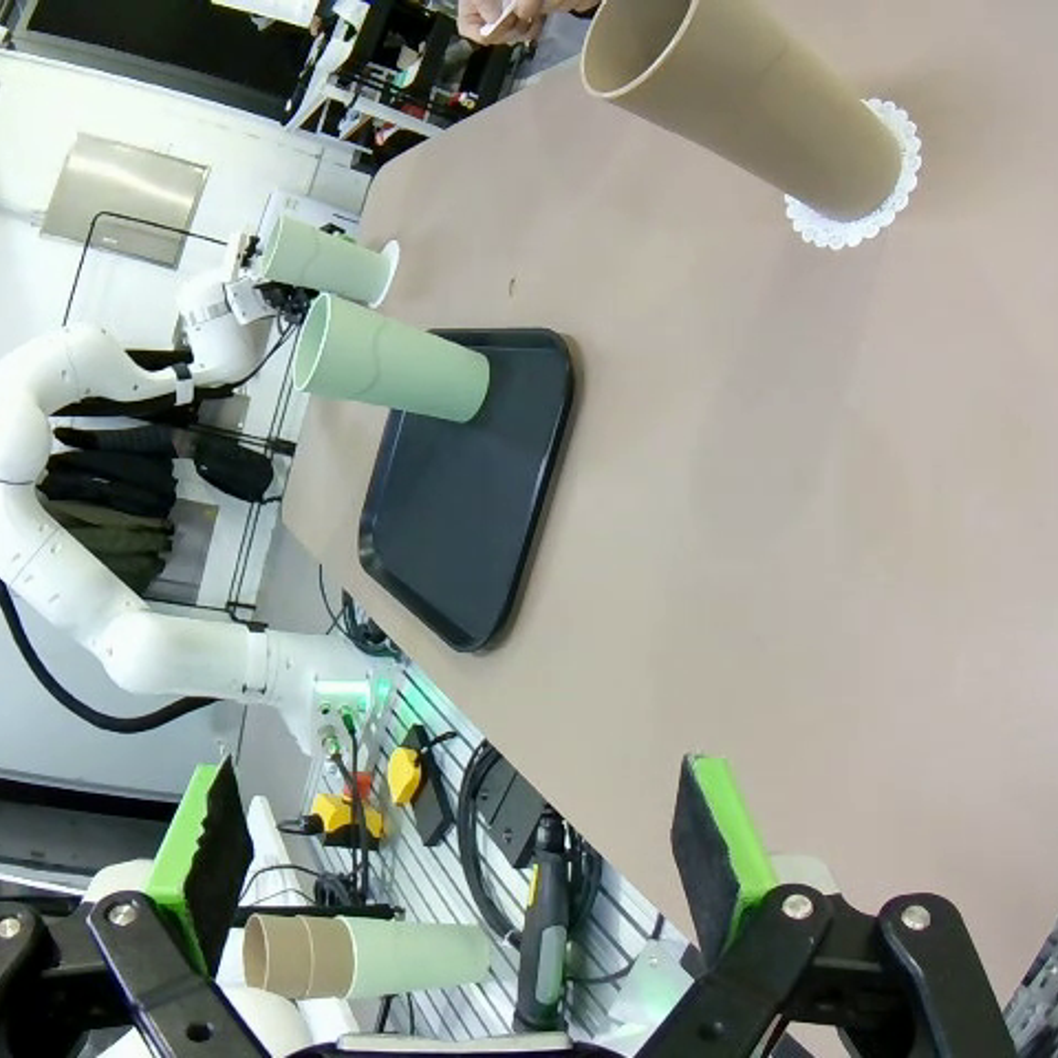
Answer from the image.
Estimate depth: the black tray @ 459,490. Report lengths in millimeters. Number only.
712
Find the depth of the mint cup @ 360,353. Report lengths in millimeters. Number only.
630
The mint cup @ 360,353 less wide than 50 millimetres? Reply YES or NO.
NO
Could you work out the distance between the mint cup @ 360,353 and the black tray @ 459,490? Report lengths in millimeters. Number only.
156
